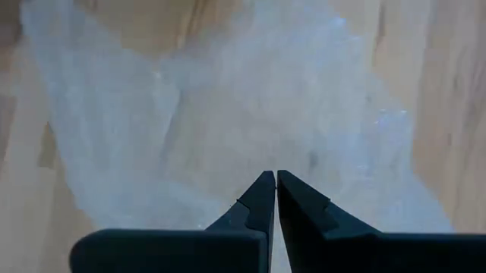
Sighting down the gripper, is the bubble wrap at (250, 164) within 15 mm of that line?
no
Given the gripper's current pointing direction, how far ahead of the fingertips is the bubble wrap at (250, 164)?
87 mm
